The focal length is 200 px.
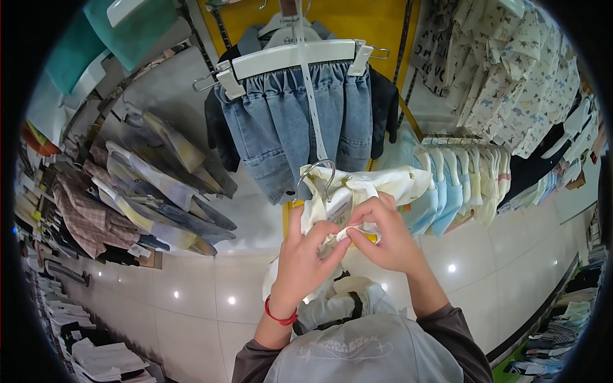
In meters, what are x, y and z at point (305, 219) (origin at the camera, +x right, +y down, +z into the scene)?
(-0.009, 0.023, 0.232)

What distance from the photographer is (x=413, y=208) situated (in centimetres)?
66.9

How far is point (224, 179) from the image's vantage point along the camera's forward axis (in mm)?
818

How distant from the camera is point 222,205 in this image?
114.7 centimetres

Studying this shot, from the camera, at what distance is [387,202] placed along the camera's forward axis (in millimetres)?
253

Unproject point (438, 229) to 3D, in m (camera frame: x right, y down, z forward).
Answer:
(0.510, 0.120, 0.684)

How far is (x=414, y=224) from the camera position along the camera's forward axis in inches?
27.46

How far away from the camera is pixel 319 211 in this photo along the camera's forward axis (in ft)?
0.75

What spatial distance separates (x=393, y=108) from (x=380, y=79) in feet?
0.28

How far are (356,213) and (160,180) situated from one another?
1.619 feet

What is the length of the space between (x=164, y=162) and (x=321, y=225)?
0.75 metres

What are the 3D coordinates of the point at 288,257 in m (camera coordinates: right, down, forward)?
(-0.031, 0.071, 0.234)

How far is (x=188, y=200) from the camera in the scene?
51.8 centimetres

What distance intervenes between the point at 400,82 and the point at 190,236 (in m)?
0.82

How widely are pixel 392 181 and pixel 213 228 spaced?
64.2cm

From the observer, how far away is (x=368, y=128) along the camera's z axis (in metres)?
0.34

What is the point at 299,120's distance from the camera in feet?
0.92
